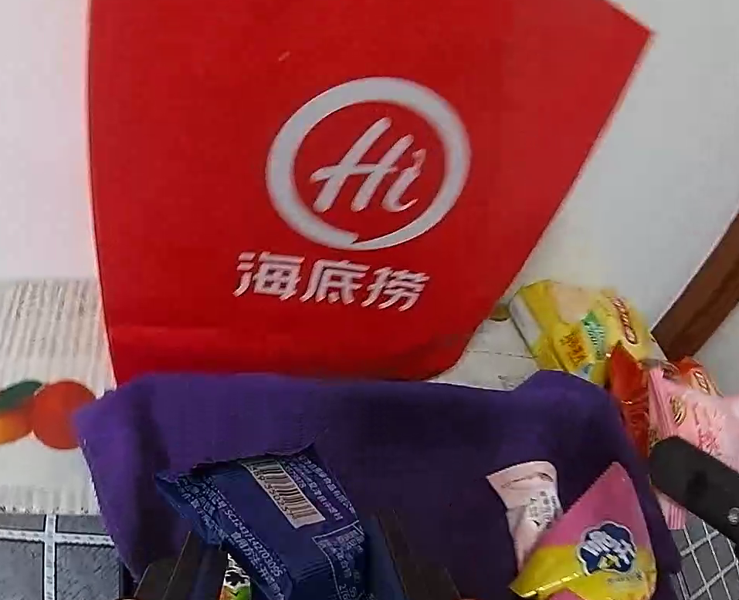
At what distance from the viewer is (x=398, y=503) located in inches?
9.72

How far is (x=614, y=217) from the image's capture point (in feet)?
1.451

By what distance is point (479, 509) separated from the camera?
10.31 inches

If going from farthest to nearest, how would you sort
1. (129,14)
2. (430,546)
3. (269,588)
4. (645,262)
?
(645,262)
(430,546)
(129,14)
(269,588)

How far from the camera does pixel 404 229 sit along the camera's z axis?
0.221m

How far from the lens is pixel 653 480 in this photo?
0.130 metres

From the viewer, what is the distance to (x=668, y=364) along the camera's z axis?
36.1 centimetres

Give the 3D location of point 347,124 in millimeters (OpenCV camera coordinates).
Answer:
(-7, -69, 176)

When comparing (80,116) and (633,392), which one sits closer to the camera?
(80,116)

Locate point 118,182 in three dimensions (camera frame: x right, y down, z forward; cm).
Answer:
(-9.6, -5.1, 16.7)

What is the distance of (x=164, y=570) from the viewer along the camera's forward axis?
7.6cm

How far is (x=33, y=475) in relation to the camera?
18.8 centimetres

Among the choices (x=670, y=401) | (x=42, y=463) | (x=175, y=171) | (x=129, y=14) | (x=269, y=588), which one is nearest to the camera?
(x=269, y=588)

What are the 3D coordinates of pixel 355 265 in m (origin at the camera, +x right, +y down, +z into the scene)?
(-0.006, -0.017, 0.231)

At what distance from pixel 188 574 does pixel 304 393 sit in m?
0.171

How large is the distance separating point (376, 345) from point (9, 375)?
227 millimetres

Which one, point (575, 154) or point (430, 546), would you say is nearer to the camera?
point (575, 154)

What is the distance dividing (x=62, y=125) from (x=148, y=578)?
10.71 inches

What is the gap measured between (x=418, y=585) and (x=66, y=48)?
300 mm

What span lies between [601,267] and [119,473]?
50.1 cm

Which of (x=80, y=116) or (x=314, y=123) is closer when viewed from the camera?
(x=314, y=123)

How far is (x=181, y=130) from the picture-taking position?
16.0 centimetres

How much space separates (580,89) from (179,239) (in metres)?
0.192
